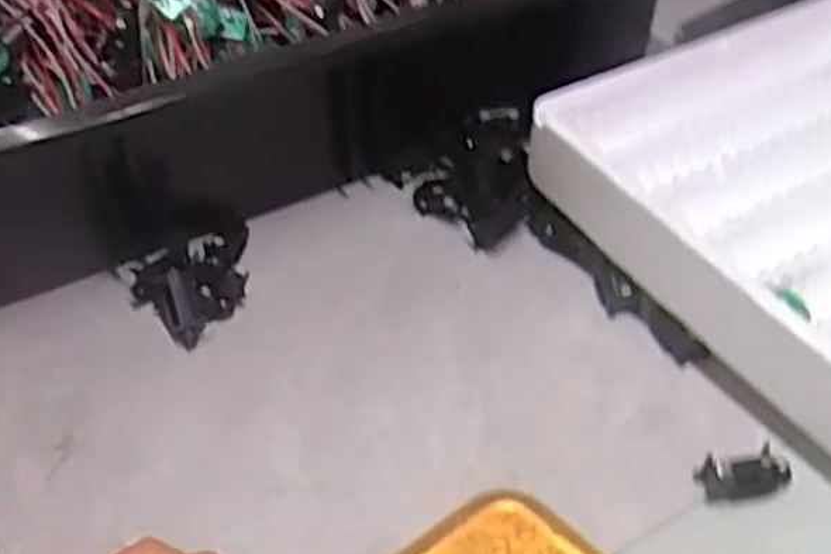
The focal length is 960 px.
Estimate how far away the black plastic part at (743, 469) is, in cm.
37.3
